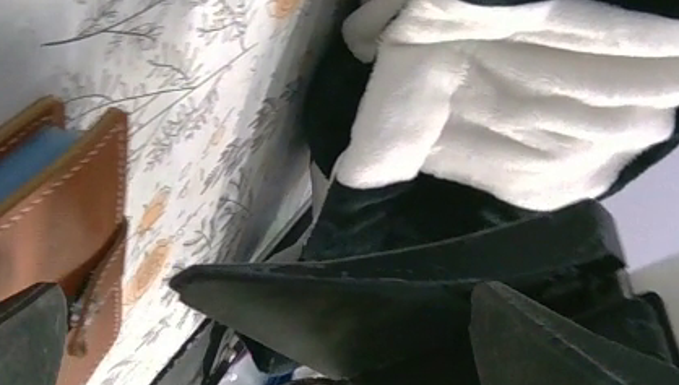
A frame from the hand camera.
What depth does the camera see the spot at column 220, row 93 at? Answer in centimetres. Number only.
27.2
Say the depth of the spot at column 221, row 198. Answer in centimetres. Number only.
34.1
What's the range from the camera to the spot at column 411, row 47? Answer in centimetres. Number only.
32.2
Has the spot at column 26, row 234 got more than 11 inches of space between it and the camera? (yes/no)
No.
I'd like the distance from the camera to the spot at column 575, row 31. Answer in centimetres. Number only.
28.7
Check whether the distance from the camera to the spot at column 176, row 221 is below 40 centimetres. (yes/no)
Yes.
